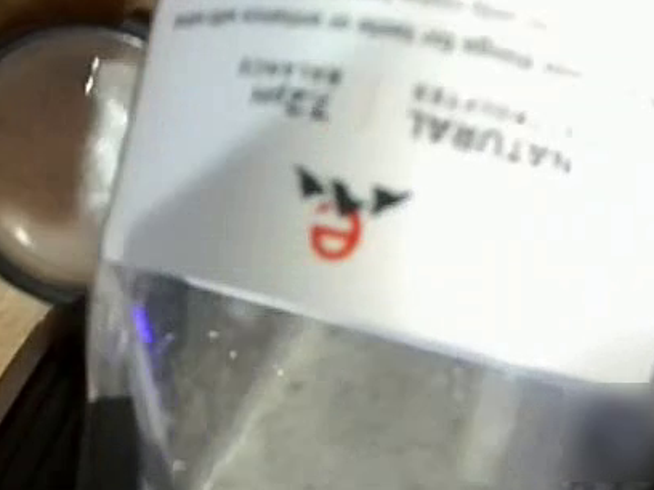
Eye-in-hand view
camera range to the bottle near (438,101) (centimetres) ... 13.3
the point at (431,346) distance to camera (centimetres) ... 13.4
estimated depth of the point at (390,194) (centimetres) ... 13.3
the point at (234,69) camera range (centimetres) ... 14.0
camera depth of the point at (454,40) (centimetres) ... 13.3
